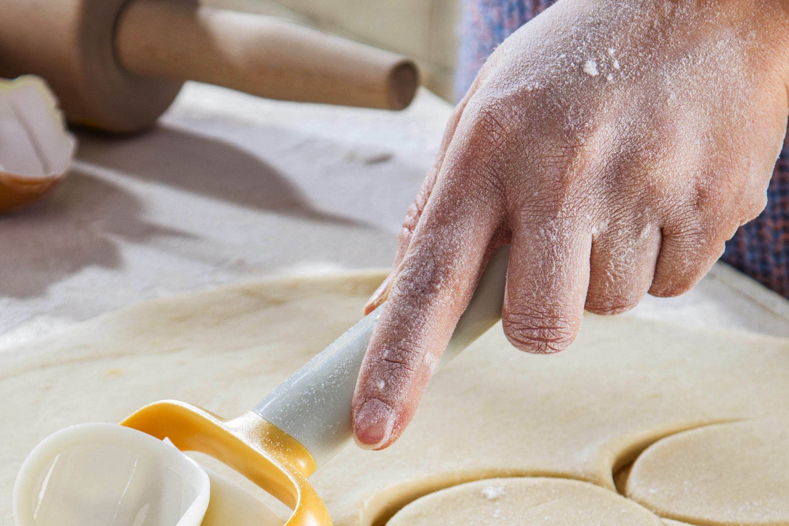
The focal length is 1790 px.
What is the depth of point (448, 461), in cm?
44.6
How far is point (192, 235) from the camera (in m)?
0.607
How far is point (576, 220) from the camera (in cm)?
36.1
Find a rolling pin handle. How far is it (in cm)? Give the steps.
Pixel: (259, 56)
Edges: (116, 30), (417, 85)
Apparent span = √((417 − 116)² + (85 − 30)²) = 306 px
Physical span ≈ 10.9 cm
Distance = focal length × physical span / apparent span = 1790 × 10.9 / 306 = 63.8 cm
